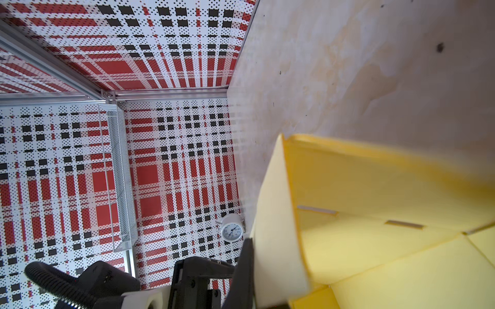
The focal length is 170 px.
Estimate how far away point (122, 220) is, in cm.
61.4
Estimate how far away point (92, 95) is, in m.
0.568
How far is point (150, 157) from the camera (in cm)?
67.9
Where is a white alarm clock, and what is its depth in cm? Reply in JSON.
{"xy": [231, 223], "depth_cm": 61.0}
